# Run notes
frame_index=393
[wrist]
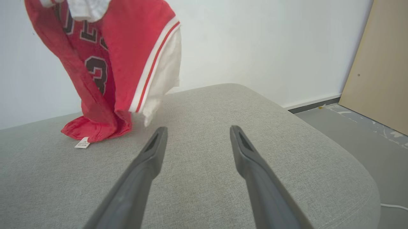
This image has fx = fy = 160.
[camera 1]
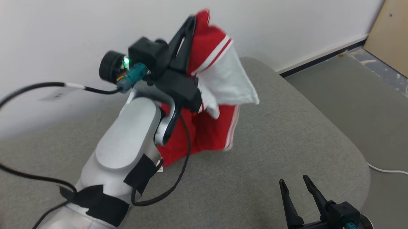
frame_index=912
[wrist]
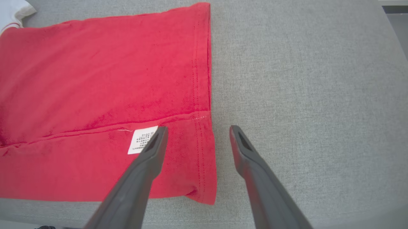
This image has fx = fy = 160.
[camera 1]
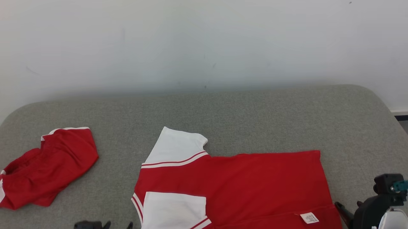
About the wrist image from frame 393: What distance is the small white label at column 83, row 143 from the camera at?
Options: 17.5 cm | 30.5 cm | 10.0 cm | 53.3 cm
30.5 cm
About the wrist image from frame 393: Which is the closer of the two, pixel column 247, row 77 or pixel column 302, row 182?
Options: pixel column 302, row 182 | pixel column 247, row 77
pixel column 302, row 182
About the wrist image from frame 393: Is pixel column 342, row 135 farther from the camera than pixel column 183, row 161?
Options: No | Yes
Yes
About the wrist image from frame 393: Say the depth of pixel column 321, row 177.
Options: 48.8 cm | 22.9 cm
22.9 cm
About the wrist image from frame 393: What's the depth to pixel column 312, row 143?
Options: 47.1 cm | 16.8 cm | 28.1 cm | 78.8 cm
28.1 cm
